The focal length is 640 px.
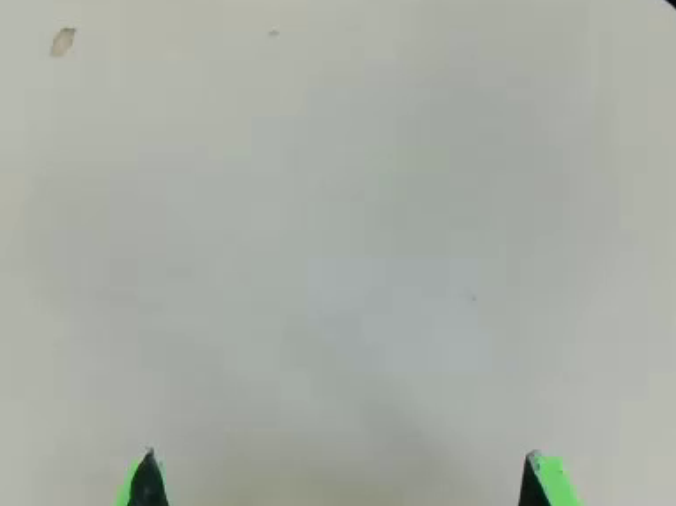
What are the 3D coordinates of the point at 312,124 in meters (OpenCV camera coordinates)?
(-0.011, -0.055, 0.272)

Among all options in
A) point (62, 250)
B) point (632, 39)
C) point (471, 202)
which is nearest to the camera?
point (62, 250)

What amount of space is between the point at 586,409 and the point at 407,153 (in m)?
0.137

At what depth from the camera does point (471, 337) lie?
26.1 centimetres

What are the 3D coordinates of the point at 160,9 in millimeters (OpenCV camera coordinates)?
(-82, -113, 275)

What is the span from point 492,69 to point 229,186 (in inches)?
5.33

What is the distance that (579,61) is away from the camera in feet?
0.982

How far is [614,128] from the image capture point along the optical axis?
29.4 centimetres

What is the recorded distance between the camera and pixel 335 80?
27.8cm

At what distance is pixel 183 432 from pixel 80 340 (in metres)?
0.055

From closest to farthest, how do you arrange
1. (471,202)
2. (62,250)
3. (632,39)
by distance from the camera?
(62,250) → (471,202) → (632,39)

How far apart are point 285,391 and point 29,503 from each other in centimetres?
11.5

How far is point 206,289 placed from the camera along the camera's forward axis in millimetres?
250

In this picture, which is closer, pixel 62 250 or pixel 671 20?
pixel 62 250

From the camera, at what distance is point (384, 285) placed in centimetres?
26.0

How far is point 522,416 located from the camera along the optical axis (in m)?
0.256

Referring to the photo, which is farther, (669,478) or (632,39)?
(632,39)

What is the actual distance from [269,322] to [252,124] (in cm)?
8.4

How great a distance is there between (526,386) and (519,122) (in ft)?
0.393

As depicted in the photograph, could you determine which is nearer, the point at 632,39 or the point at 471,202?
the point at 471,202

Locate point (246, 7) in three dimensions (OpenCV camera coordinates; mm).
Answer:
(-42, -113, 280)

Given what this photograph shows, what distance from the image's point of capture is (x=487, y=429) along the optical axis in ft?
0.830

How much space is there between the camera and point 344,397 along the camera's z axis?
24.8 cm
